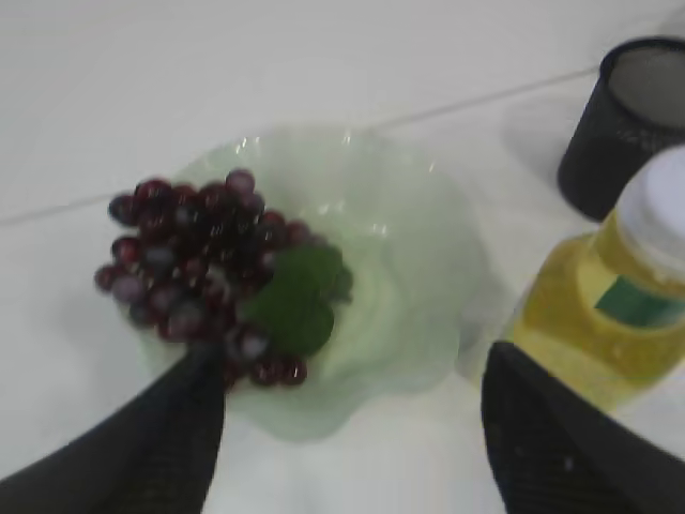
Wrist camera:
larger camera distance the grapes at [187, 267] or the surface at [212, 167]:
The surface at [212, 167]
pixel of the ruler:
Not in the image
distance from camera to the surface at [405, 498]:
11 in
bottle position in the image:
[615, 321]
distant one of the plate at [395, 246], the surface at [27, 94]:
The surface at [27, 94]
